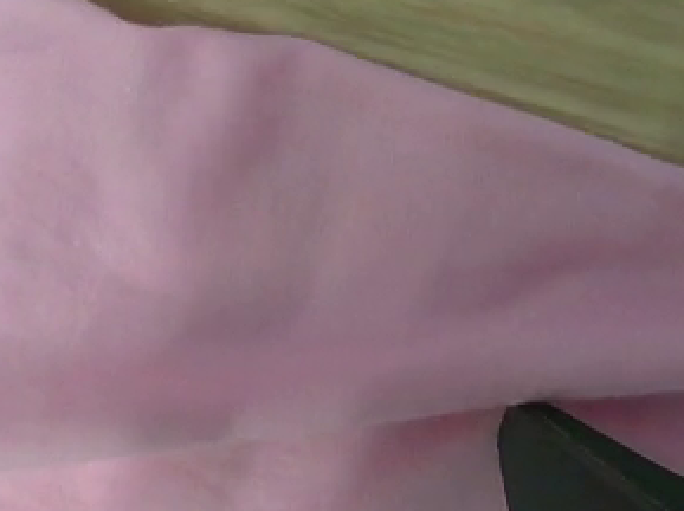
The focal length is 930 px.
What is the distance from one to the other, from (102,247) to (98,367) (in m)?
0.024

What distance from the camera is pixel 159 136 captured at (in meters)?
0.175

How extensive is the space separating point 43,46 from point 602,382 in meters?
0.123

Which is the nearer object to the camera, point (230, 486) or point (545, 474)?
point (545, 474)

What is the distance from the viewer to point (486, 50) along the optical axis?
15.4cm

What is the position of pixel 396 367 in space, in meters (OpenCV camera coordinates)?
(0.009, 0.019, 0.159)

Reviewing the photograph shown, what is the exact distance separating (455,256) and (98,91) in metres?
0.077

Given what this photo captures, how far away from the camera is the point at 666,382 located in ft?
0.475

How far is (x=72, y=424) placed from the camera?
0.182 m

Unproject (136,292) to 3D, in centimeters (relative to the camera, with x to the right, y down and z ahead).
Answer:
(-4.0, 0.7, 17.7)

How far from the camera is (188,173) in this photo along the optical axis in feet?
0.566

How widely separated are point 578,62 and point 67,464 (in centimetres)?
12.2

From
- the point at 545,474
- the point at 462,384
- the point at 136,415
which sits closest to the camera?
the point at 545,474

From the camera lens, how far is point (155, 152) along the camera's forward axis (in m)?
0.175

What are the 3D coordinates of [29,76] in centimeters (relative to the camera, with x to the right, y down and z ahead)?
(-6.4, -3.6, 18.5)

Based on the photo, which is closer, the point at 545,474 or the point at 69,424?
the point at 545,474

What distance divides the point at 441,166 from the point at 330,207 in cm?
2.0

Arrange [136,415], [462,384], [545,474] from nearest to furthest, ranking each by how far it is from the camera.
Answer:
[545,474], [462,384], [136,415]

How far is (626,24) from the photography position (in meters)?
0.147

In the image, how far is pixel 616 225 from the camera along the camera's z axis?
0.148m

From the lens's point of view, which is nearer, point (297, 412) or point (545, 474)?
point (545, 474)

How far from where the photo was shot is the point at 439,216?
0.515 feet

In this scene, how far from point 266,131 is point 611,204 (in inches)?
2.37
